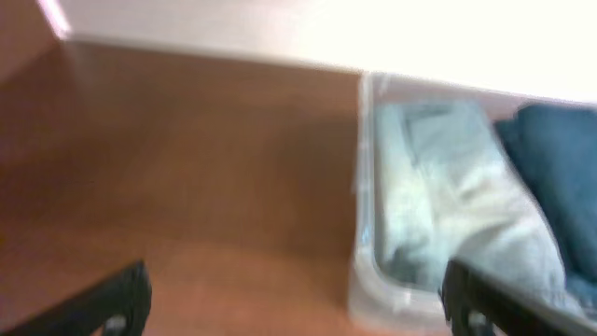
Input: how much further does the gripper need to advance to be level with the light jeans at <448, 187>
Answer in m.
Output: About 0.189 m.
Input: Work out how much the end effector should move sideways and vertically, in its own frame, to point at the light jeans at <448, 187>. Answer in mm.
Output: Right by 148 mm, down by 75 mm.
